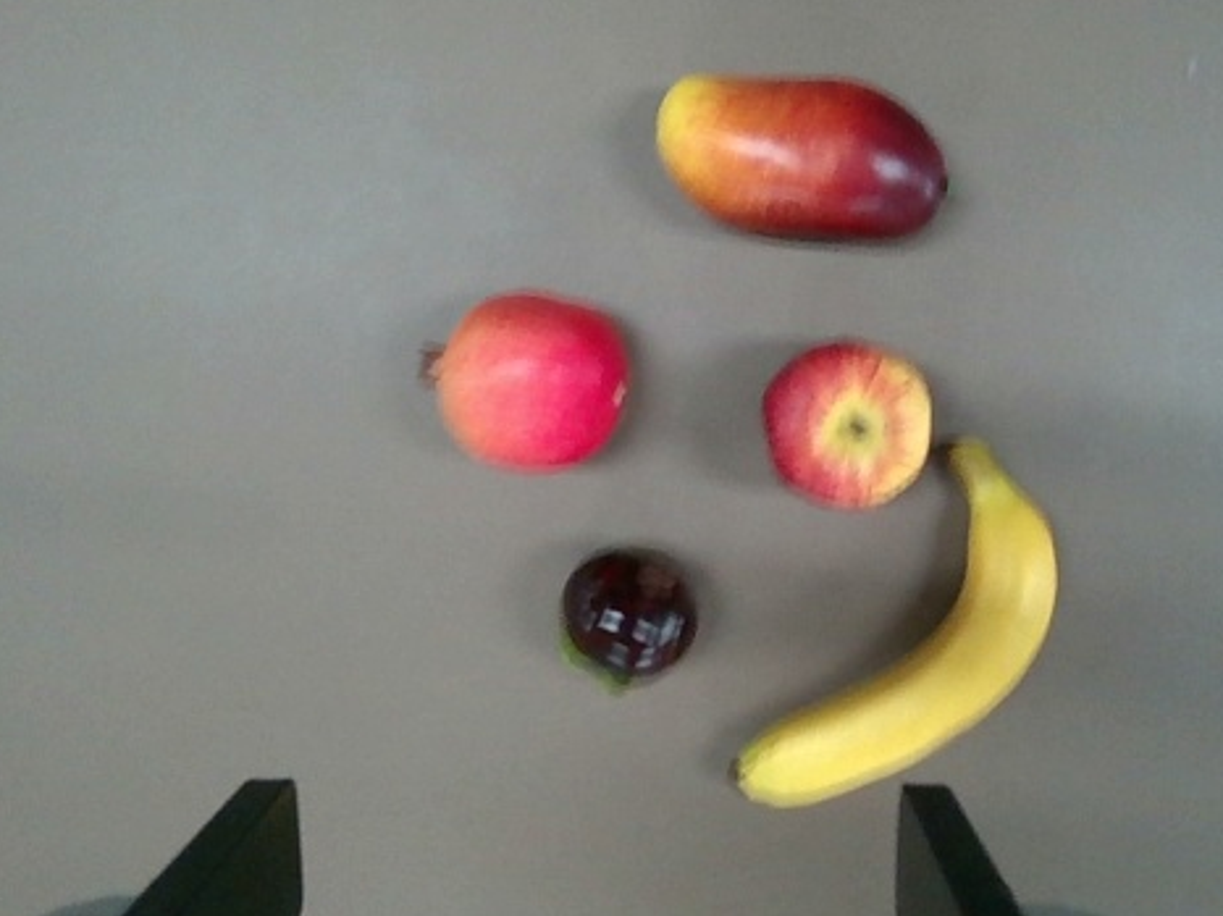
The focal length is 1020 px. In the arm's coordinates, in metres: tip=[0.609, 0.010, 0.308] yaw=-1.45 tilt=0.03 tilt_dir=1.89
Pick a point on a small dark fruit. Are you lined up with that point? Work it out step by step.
Small dark fruit: pixel (628, 602)
Where the gripper would land: (663, 522)
Error right in the picture ≈ -0.013 m
Error up in the picture ≈ -0.026 m
Picture right, in the arm's axes = (cos(yaw), sin(yaw)) = (cos(-1.45), sin(-1.45)) = (0.121, -0.993)
Picture up, in the arm's axes = (-sin(yaw), cos(yaw)) = (0.993, 0.121)
Move = error right × picture right + error up × picture up = -0.013 × (0.121, -0.993) + (-0.026) × (0.993, 0.121) = (-0.027, 0.010) m
Target = tip + move = (0.609, 0.010) + (-0.027, 0.010) = (0.582, 0.020) m
Distance to move = √((-0.027)² + 0.010²) = 0.029 m
Lined up (within 0.02 m)? 0.029 ≥ 0.02, so no
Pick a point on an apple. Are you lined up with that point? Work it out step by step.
Apple: pixel (849, 405)
Where the gripper would land: (663, 522)
Error right in the picture ≈ 0.077 m
Error up in the picture ≈ 0.057 m
Picture right, in the arm's axes = (cos(yaw), sin(yaw)) = (cos(-1.45), sin(-1.45)) = (0.121, -0.993)
Picture up, in the arm's axes = (-sin(yaw), cos(yaw)) = (0.993, 0.121)
Move = error right × picture right + error up × picture up = 0.077 × (0.121, -0.993) + 0.057 × (0.993, 0.121) = (0.066, -0.070) m
Target = tip + move = (0.609, 0.010) + (0.066, -0.070) = (0.675, -0.060) m
Distance to move = √(0.066² + (-0.070)²) = 0.096 m
Lined up (within 0.02 m)? 0.096 ≥ 0.02, so no
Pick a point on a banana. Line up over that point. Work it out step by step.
Banana: pixel (896, 717)
Where the gripper would land: (663, 522)
Error right in the picture ≈ 0.103 m
Error up in the picture ≈ -0.083 m
Picture right, in the arm's axes = (cos(yaw), sin(yaw)) = (cos(-1.45), sin(-1.45)) = (0.121, -0.993)
Picture up, in the arm's axes = (-sin(yaw), cos(yaw)) = (0.993, 0.121)
Move = error right × picture right + error up × picture up = 0.103 × (0.121, -0.993) + (-0.083) × (0.993, 0.121) = (-0.070, -0.112) m
Target = tip + move = (0.609, 0.010) + (-0.070, -0.112) = (0.539, -0.102) m
Distance to move = √((-0.070)² + (-0.112)²) = 0.132 m
Lined up to begin with (within 0.02 m)? 0.132 ≥ 0.02, so no
